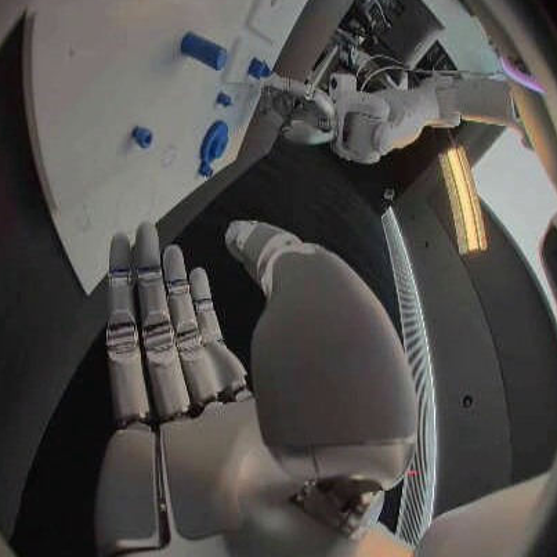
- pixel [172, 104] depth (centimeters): 13.5
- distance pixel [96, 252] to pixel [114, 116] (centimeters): 11.2
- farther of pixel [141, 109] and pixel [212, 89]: pixel [212, 89]
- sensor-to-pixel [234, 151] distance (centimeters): 39.3
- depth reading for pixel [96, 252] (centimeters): 13.2
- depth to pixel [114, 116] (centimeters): 8.4
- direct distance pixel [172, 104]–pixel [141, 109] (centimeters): 4.0
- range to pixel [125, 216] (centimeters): 15.6
